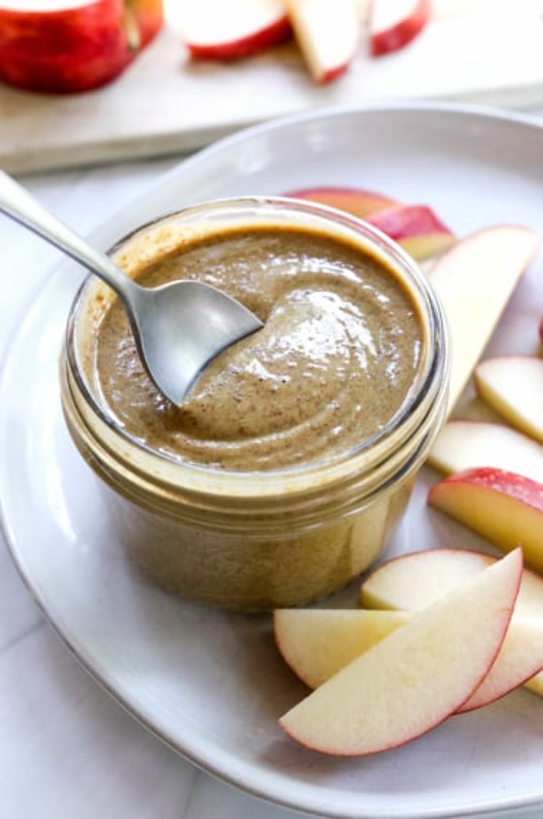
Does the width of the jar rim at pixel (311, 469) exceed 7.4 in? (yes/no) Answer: No
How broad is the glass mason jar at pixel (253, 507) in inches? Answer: Roughly 3.2 in
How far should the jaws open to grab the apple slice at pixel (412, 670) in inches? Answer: Roughly 0.9 in
